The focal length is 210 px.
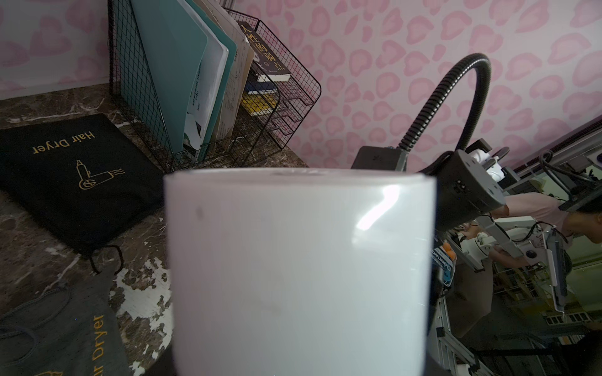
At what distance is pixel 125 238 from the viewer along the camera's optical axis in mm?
384

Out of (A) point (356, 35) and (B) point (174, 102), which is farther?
(A) point (356, 35)

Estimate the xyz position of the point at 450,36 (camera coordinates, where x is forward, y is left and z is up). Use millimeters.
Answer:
(555, -414, 373)

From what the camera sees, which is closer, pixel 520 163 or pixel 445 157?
pixel 445 157

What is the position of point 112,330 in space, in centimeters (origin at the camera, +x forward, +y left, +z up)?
(28.3, 24.4, -18.1)

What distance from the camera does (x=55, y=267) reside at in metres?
0.32

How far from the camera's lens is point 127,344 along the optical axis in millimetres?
318

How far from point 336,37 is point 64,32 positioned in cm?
66.1

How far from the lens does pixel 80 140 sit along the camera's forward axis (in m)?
0.40

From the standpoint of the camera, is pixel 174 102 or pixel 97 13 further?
pixel 97 13

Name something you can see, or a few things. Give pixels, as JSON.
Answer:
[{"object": "wire file rack", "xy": [120, 81]}]

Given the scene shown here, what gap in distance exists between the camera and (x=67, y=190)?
1.200 ft

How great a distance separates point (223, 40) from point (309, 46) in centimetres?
45.3

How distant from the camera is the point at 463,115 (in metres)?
0.62

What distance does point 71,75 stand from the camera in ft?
1.59

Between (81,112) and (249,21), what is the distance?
53.1 centimetres

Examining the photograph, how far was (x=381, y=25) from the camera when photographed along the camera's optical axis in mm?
600

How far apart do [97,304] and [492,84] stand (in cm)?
93.5
